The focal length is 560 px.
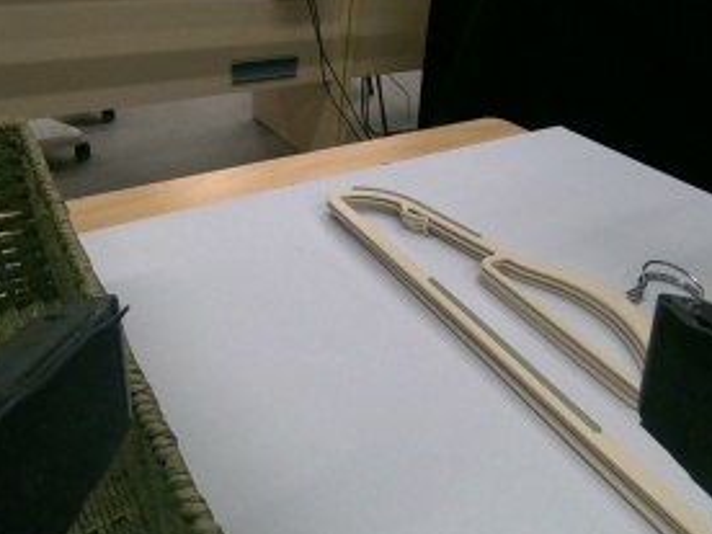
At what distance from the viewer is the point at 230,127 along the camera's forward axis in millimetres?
2153

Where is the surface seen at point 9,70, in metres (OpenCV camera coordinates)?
(-0.785, -0.444, 1.231)

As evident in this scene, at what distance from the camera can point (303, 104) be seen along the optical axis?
6.337 feet

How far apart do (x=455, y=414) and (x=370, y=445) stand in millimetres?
56

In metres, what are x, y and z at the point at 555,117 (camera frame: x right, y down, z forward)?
(0.477, -0.358, 1.377)

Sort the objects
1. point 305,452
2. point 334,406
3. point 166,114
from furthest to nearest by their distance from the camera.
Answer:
point 166,114, point 334,406, point 305,452

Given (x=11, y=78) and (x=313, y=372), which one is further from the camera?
(x=11, y=78)

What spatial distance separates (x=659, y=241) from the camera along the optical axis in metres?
0.515

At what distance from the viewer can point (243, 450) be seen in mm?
284

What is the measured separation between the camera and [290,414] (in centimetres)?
30.7

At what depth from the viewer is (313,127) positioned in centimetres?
192.7

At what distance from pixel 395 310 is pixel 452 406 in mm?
88

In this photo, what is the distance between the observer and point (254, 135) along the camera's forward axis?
83.20 inches

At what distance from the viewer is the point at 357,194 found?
19.60 inches

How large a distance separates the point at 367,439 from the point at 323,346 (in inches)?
2.96

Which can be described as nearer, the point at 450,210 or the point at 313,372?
the point at 313,372

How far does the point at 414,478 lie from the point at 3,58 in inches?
53.59

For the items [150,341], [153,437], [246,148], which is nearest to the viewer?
[153,437]

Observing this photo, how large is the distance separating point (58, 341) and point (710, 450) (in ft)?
0.308

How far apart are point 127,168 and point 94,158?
146 millimetres

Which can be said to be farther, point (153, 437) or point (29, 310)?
point (29, 310)

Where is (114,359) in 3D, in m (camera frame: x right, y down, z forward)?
(-0.038, 0.014, 0.085)

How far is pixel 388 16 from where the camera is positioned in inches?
67.37
